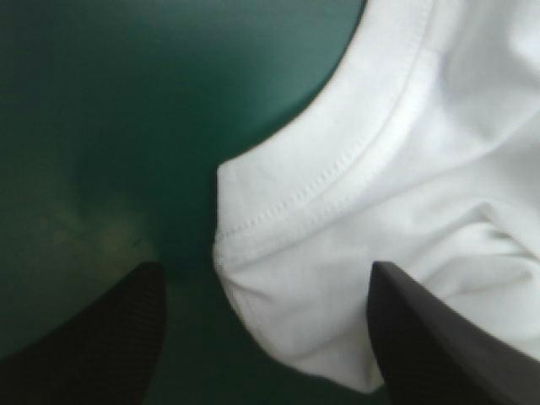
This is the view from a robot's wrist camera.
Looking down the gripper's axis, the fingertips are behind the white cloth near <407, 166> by 0.7 inches.
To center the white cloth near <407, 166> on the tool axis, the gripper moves 1.6 inches to the right and 1.3 inches up.
